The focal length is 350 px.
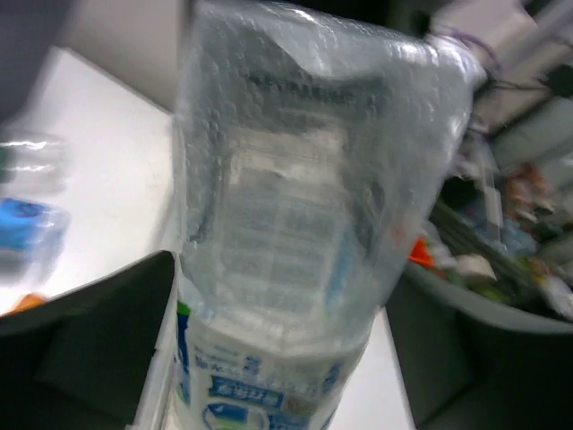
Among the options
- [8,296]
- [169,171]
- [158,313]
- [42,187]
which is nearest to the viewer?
[158,313]

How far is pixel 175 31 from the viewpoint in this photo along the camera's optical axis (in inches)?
25.61

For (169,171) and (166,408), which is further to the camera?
(169,171)

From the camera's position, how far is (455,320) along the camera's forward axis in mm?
82

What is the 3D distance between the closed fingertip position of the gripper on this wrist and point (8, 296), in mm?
367

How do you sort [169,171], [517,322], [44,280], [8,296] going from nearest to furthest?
[517,322] < [8,296] < [44,280] < [169,171]

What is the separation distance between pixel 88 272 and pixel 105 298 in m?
0.394

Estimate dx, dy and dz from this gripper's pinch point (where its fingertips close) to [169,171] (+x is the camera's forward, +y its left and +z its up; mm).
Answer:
(474, 207, 103)

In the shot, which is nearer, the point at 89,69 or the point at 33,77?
the point at 33,77

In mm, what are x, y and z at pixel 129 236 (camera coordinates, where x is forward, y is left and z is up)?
(499, 229, -24)

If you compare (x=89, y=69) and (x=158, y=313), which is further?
(x=89, y=69)

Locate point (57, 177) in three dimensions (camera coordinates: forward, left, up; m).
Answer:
(0.472, 0.315, 0.057)

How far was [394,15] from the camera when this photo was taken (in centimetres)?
14.5

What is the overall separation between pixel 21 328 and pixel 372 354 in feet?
2.301

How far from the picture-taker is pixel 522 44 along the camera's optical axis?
74.4cm

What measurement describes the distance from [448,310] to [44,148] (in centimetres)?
50.0

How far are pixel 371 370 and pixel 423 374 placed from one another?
2.039ft

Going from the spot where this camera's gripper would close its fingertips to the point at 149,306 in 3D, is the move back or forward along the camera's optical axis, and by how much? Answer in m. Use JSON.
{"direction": "back", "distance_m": 0.024}

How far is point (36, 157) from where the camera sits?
0.423 metres

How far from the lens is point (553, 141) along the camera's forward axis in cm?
270.5

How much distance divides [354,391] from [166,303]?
556 millimetres

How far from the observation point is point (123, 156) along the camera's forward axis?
1.874ft

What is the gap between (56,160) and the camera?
1.516ft

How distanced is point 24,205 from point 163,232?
0.201 meters

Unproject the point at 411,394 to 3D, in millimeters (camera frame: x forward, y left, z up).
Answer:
(112, -40, -57)

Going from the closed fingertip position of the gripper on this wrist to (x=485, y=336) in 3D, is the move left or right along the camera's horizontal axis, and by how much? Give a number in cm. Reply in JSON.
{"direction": "right", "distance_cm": 4.5}

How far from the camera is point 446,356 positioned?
0.087 m
